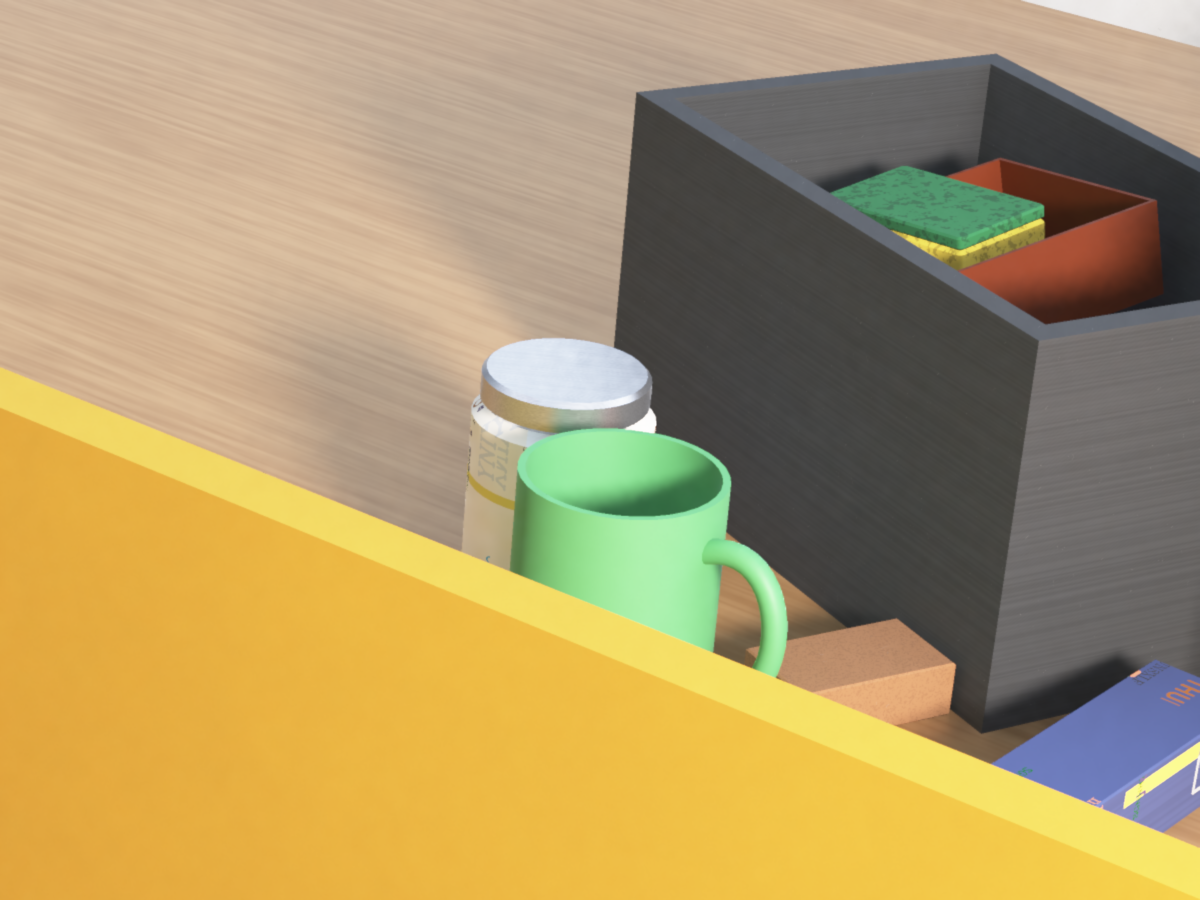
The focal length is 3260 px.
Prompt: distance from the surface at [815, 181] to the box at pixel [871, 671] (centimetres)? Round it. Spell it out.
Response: Thirty-one centimetres.

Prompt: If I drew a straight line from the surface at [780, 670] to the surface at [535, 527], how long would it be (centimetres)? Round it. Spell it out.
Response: Twelve centimetres.

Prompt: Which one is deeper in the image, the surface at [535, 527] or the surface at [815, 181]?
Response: The surface at [815, 181].

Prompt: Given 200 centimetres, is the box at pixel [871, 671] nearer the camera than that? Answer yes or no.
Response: Yes.

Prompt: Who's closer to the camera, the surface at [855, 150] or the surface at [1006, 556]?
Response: The surface at [1006, 556].

